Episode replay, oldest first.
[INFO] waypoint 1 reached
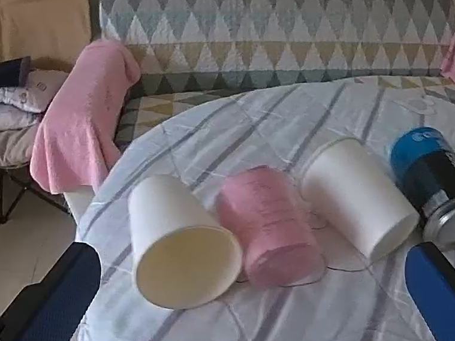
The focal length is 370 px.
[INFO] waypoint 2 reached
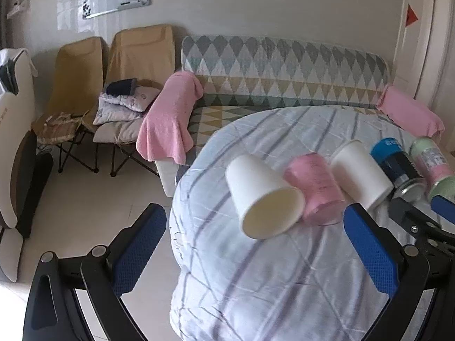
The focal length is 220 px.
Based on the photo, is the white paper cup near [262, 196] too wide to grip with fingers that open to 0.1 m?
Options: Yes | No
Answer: No
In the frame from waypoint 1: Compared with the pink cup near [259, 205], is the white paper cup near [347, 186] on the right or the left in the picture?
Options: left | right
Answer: right
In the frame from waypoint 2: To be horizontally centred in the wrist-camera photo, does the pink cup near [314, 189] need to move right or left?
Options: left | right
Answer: left
